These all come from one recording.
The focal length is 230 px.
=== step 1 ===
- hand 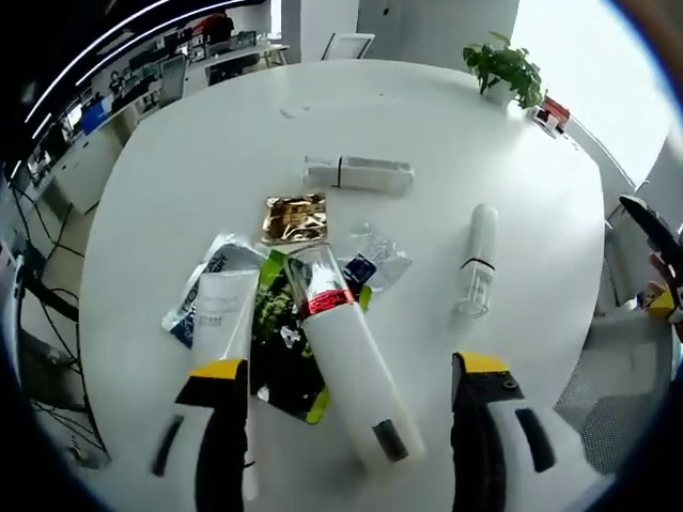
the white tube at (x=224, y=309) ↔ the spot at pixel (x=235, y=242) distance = 7 centimeters
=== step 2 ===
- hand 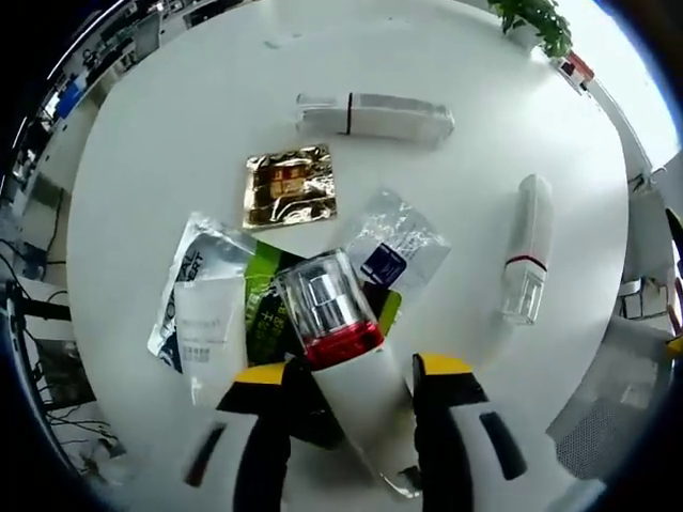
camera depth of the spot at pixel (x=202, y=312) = 12 centimeters
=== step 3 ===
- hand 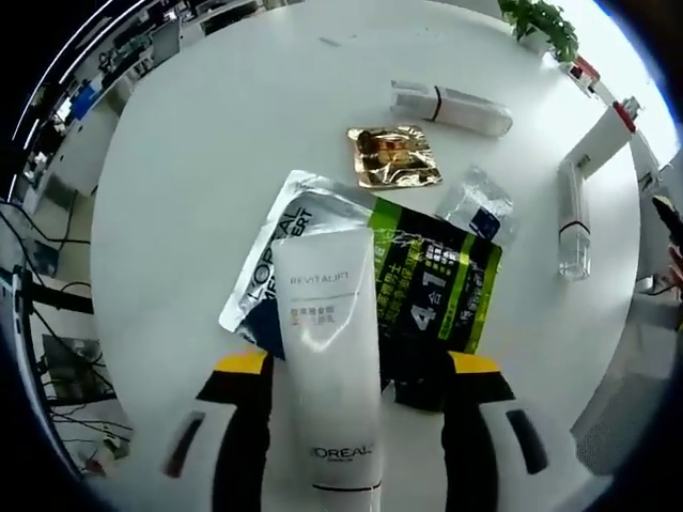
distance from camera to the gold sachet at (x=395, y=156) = 16 centimeters
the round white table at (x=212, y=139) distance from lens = 18 centimeters
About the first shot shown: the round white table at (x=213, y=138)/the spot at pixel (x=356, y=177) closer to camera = the spot at pixel (x=356, y=177)
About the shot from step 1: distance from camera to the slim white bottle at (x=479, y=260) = 17 centimeters
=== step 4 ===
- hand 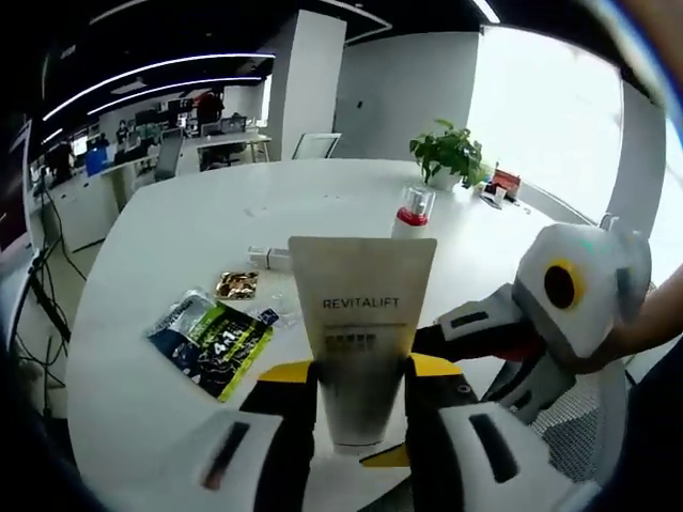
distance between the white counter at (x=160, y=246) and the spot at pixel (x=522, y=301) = 58 centimeters
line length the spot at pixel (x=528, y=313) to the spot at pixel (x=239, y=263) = 40 centimeters
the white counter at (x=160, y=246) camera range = 38 centimeters
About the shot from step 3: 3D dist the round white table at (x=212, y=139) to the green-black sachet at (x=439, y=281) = 23 centimeters
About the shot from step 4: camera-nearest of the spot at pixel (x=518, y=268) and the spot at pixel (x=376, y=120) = the spot at pixel (x=518, y=268)
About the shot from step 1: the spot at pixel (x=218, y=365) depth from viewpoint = 9 centimeters
